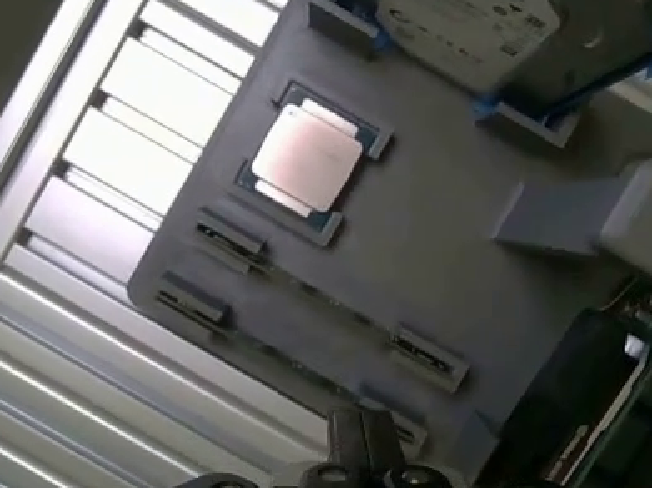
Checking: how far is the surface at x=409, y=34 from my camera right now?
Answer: 284mm.
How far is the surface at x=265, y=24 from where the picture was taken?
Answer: 324mm.
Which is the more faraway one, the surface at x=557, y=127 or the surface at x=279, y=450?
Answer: The surface at x=279, y=450.
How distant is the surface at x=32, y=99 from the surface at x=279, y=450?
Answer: 216mm.
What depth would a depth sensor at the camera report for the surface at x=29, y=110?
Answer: 322mm.
